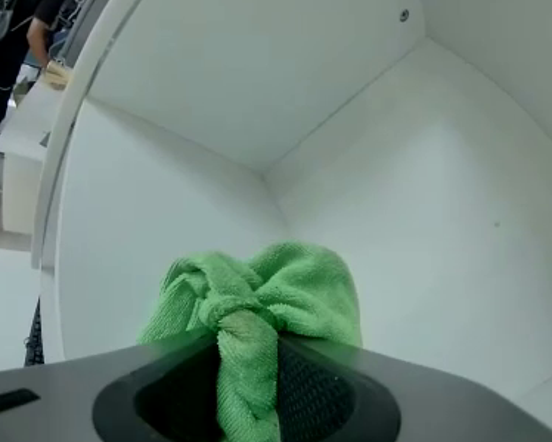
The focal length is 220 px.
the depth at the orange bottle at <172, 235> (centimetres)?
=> I don't see the orange bottle anywhere in the frame.
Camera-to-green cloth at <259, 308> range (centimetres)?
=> Close to 9.5 cm.
